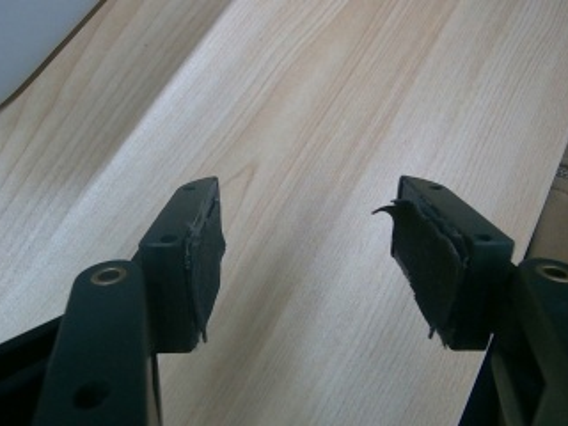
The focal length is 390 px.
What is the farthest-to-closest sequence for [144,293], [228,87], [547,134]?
1. [547,134]
2. [228,87]
3. [144,293]

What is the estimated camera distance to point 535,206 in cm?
18.2

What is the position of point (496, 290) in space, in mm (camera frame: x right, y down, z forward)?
(42, 15, 77)

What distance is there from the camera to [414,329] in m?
0.158

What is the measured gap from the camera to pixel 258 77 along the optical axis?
0.564 ft

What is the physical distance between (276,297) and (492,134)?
13.2cm

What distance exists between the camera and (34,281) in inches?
5.45

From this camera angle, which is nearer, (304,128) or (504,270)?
(504,270)

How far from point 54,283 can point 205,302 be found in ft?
0.276

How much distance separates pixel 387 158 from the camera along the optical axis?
0.174 m

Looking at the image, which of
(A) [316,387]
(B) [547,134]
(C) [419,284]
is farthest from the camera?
(B) [547,134]

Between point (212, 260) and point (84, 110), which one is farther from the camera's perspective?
point (84, 110)

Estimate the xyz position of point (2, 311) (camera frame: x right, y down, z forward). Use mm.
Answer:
(-100, 35, 135)

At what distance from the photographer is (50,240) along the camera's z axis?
0.143m

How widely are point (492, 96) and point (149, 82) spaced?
0.164 meters

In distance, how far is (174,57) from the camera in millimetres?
168

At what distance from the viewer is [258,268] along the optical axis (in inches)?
6.02

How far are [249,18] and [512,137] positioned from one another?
13.9 centimetres

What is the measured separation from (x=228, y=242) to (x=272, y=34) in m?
0.100

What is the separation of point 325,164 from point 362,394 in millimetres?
95

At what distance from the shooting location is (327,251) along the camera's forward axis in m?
0.159

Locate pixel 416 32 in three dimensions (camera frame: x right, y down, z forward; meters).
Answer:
(0.066, -0.090, 0.192)

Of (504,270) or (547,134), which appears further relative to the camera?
(547,134)
